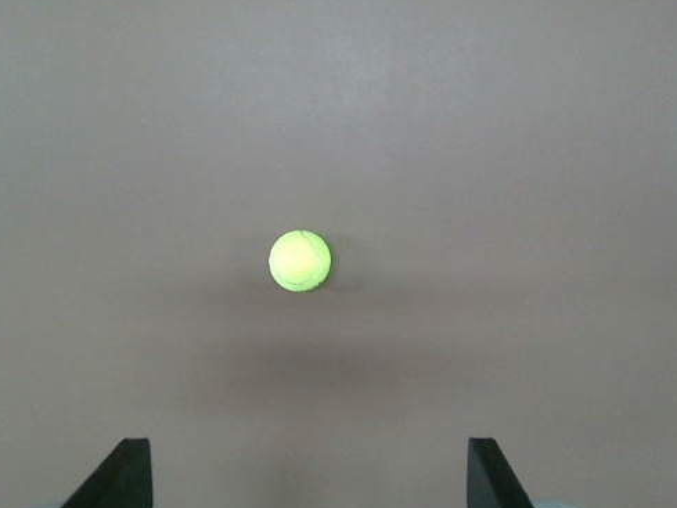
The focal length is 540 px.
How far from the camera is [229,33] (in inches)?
22.68

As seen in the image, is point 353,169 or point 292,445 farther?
point 292,445

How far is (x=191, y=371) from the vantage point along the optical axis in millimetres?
642

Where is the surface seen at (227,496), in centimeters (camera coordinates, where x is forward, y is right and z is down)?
(66.9, -13.7, 30.0)

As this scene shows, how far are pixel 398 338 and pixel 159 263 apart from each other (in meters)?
0.289

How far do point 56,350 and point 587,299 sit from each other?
24.75 inches

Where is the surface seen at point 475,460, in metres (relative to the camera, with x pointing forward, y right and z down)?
(0.153, 0.039, 0.059)

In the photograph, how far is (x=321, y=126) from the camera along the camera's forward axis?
591mm

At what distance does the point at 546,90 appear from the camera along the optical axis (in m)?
0.578

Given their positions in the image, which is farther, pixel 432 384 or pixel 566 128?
pixel 432 384

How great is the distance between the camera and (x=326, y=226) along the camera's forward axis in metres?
0.609

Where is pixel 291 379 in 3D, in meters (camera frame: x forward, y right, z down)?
(0.641, -0.056, 0.150)

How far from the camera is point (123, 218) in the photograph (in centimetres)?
61.3

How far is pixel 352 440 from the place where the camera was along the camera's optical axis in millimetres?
652

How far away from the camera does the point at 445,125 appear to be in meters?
0.587

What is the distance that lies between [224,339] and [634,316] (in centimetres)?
47.9

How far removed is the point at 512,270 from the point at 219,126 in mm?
369

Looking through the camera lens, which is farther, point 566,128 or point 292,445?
point 292,445

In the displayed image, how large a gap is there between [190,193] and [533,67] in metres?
0.403

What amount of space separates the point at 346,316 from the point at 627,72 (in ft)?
1.347

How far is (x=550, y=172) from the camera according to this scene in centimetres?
59.2
